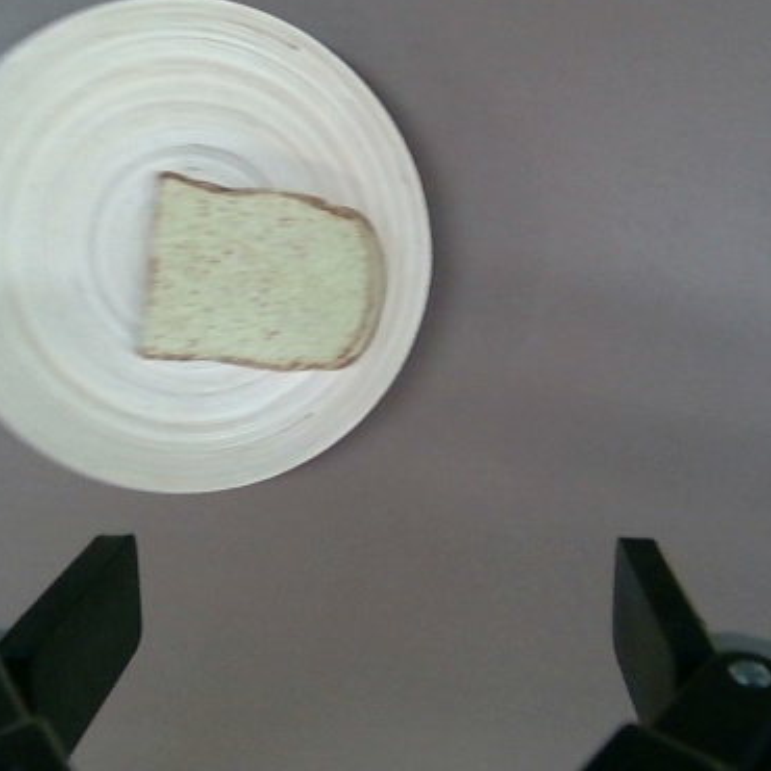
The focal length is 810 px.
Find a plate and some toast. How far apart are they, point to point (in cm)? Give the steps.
Plate: pixel (46, 228), depth: about 50.5 cm
Toast: pixel (263, 276), depth: about 49.9 cm
Offset in the image plane: about 14.1 cm
Depth offset = 50.5 - 49.9 = 0.6 cm
Straight-line distance = sqrt(offset in the image plane^2 + depth offset^2) = sqrt(14.1^2 + 0.6^2) = 14.1 cm
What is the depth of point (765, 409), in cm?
56.3
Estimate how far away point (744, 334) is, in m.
0.557
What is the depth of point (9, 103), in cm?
48.0
